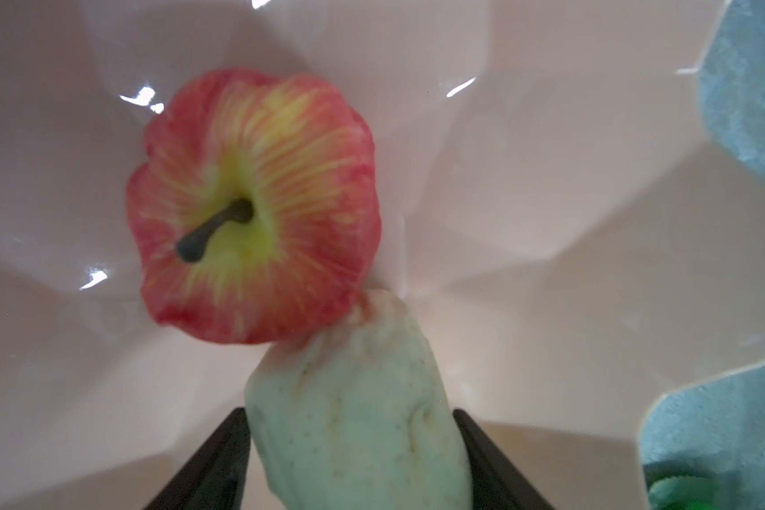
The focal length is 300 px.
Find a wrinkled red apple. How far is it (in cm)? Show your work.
Position in the image: (254, 219)
Edge pixels: (128, 216), (376, 194)
Span in the image = √((376 − 128)² + (216 − 194)²) = 249 px
True span ≈ 5.3 cm
Depth = focal length × true span ÷ span in the image = 300 × 5.3 ÷ 249 = 6.4 cm
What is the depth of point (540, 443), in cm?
11.1
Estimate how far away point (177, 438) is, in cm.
12.0
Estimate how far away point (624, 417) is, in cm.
9.9
